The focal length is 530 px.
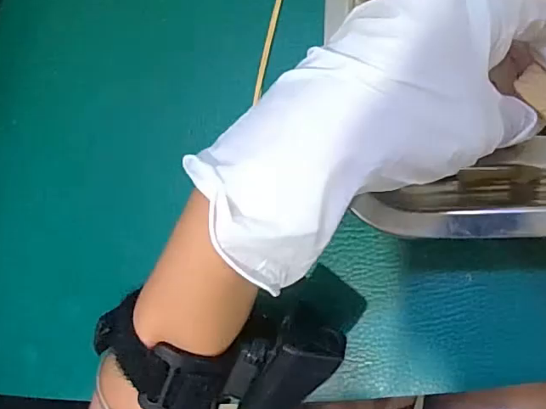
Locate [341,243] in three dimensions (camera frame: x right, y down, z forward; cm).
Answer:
(3.5, 2.0, 26.7)

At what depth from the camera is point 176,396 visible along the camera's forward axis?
0.648 ft

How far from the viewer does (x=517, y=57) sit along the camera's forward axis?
202mm

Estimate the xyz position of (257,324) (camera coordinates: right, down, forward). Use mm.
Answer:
(-8, 53, 233)

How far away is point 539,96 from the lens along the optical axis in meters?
0.19

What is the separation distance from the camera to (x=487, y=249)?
24.1 cm

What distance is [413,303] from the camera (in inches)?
9.95

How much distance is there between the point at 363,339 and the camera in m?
0.26

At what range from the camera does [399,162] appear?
158mm

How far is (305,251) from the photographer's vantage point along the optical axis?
0.17m

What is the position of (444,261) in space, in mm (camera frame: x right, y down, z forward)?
(84, 28, 247)

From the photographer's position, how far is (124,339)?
0.20 meters
